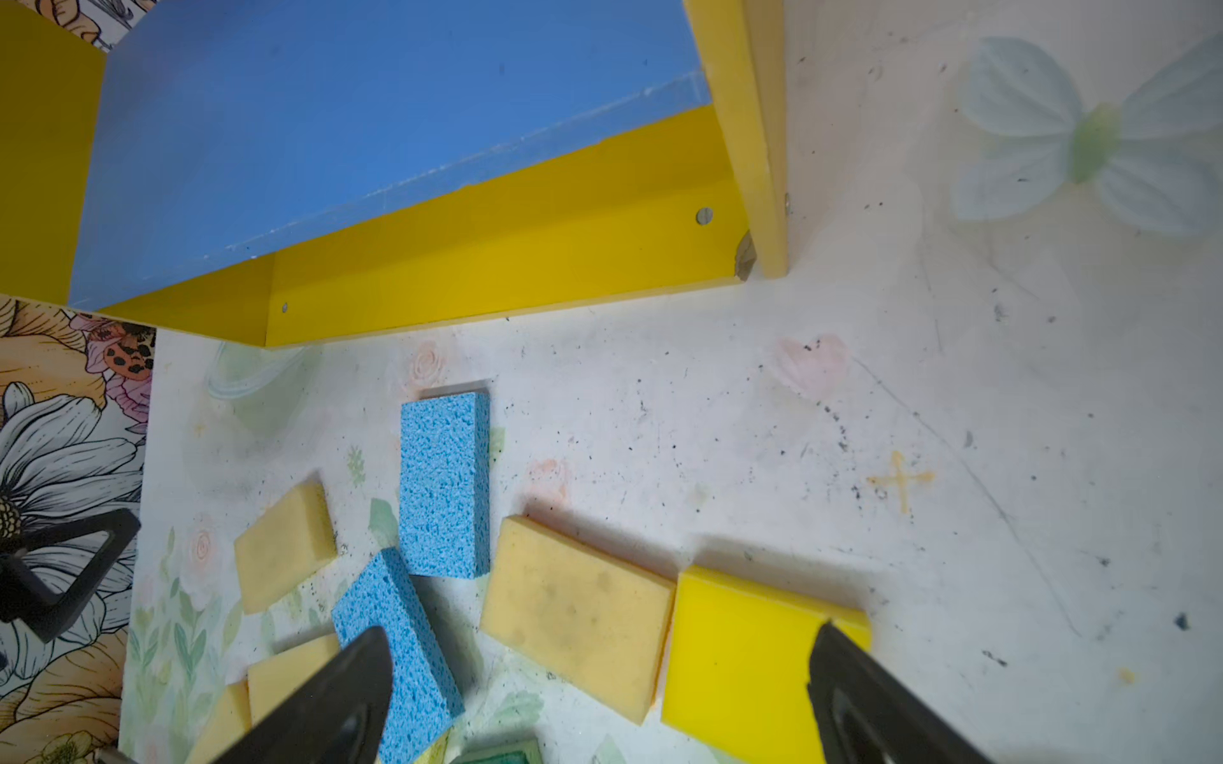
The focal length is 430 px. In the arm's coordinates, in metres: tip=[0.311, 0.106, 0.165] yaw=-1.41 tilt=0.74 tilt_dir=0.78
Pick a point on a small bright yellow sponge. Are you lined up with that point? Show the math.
Small bright yellow sponge: at (745, 627)
Spot straight below the gripper: (730, 535)
Offset right in the picture ≈ 0.010 m
Offset up in the picture ≈ -0.034 m
Picture right, in the arm's axes = (cos(yaw), sin(yaw)) = (cos(-1.41), sin(-1.41)) = (0.160, -0.987)
Picture up, in the arm's axes = (-sin(yaw), cos(yaw)) = (0.987, 0.160)
Move = offset right · picture right + offset up · picture up = 0.010 · (0.160, -0.987) + (-0.034) · (0.987, 0.160) = (-0.032, -0.015) m
New position = tip + move = (0.311, 0.106) + (-0.032, -0.015) = (0.279, 0.091) m
Length of the move = √((-0.032)² + (-0.015)²) = 0.035 m
Lined up (within 0.02 m)? 0.035 ≥ 0.02, so no
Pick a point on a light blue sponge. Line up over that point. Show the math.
Light blue sponge: at (443, 425)
Spot straight below the gripper: (730, 535)
Offset right in the picture ≈ -0.199 m
Offset up in the picture ≈ 0.061 m
Picture right, in the arm's axes = (cos(yaw), sin(yaw)) = (cos(-1.41), sin(-1.41)) = (0.160, -0.987)
Picture up, in the arm's axes = (-sin(yaw), cos(yaw)) = (0.987, 0.160)
Move = offset right · picture right + offset up · picture up = -0.199 · (0.160, -0.987) + 0.061 · (0.987, 0.160) = (0.028, 0.206) m
New position = tip + move = (0.311, 0.106) + (0.028, 0.206) = (0.339, 0.312) m
Length of the move = √(0.028² + 0.206²) = 0.208 m
Lined up to begin with (within 0.02 m)? 0.208 ≥ 0.02, so no
